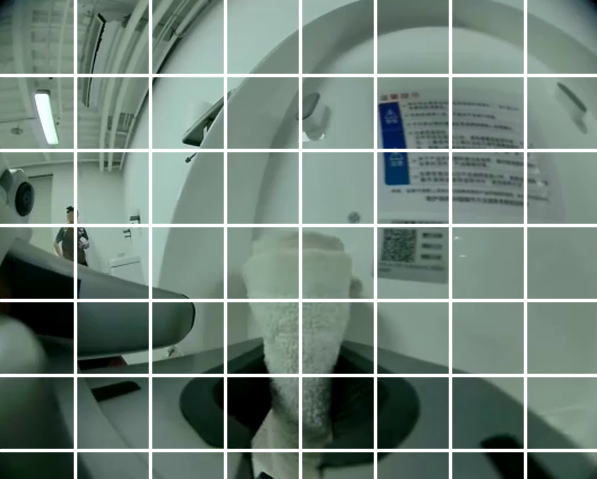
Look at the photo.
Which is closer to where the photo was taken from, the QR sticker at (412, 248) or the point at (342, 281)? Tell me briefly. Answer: That would be the point at (342, 281).
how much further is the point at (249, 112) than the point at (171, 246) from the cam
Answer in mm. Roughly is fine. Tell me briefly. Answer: About 31 millimetres.
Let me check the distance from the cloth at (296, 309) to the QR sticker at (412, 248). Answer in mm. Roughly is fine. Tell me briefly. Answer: Around 84 millimetres, point to point.
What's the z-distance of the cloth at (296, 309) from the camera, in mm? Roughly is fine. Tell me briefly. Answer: 64 millimetres or so.
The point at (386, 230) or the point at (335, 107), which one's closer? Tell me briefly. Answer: That's the point at (386, 230).
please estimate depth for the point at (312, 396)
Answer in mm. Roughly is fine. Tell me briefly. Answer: It's roughly 58 millimetres from the lens.
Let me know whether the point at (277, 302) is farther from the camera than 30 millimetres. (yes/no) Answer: yes
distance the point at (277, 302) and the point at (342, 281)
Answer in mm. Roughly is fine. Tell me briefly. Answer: Straight line: 29 millimetres.
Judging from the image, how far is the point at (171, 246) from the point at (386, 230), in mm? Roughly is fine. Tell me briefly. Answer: ~146 millimetres
